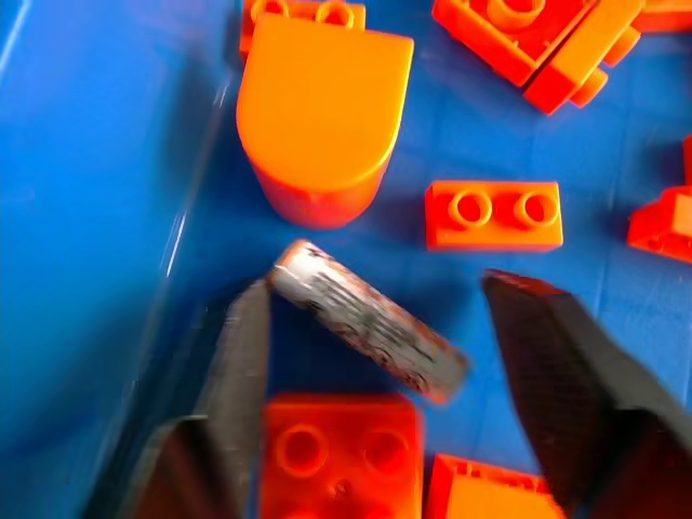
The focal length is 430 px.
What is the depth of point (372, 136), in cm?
8.2
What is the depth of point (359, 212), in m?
0.112
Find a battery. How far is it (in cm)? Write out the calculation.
Location: (373, 324)
Opposite edges: (280, 257), (458, 386)
Apparent span = √((458 - 280)² + (386 - 257)²) = 220 px
Physical span ≈ 5.1 cm
Depth = focal length · physical span / apparent span = 430 · 5.1 / 220 = 10.0 cm
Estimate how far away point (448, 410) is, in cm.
10.7
